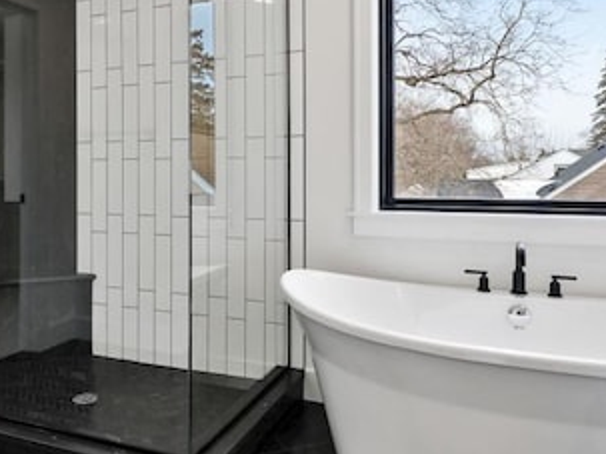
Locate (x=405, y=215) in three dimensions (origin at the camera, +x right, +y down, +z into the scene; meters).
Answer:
(0.44, -0.06, 2.73)

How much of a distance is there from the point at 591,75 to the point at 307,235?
142 centimetres

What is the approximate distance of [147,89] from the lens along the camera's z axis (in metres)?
2.33

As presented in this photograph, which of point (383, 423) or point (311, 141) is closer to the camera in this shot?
point (383, 423)

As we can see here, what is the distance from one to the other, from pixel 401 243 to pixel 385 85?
0.76m

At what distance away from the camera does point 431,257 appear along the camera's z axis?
107 inches

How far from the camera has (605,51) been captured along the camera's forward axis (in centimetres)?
262

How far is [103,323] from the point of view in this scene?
257 centimetres

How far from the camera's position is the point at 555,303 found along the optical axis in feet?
8.04

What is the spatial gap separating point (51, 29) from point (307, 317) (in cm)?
164

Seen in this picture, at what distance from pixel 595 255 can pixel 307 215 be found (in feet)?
3.98

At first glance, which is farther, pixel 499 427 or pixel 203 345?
pixel 203 345

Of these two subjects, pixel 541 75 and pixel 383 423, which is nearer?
pixel 383 423

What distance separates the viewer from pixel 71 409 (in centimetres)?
229

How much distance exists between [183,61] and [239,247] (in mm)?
858

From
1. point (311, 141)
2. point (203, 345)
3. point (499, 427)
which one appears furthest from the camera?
point (311, 141)

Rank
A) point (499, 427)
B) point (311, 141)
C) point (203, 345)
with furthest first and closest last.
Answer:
1. point (311, 141)
2. point (203, 345)
3. point (499, 427)

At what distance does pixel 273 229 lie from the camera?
281 centimetres

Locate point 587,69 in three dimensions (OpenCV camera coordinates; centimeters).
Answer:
(121, -69, 265)

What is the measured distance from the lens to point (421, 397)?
1858 millimetres

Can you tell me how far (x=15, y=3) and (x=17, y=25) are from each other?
100 millimetres

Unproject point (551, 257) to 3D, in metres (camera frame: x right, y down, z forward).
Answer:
(1.01, 0.11, 2.59)

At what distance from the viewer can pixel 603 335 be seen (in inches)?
95.3
